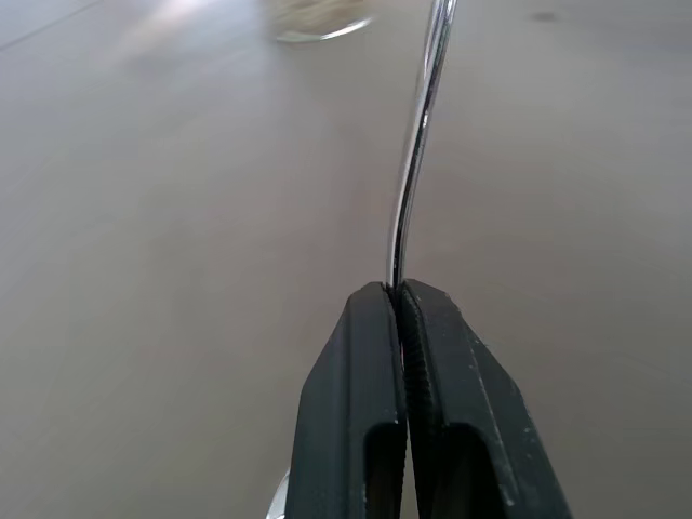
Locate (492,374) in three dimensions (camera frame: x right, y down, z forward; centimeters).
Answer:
(2.2, 1.6, 6.5)

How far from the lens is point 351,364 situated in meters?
0.067

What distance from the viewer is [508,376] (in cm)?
6.5

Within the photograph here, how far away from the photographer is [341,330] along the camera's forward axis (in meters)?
0.074

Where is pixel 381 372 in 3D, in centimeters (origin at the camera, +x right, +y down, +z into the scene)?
(0.5, 1.6, 6.6)

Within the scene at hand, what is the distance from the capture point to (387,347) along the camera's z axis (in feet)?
0.230

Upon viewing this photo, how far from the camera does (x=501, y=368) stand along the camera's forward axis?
6.7 cm

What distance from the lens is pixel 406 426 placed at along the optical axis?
0.197 ft

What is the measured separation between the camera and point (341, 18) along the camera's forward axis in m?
0.207

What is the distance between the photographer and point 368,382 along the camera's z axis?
64 millimetres

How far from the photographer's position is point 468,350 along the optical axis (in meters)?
0.069
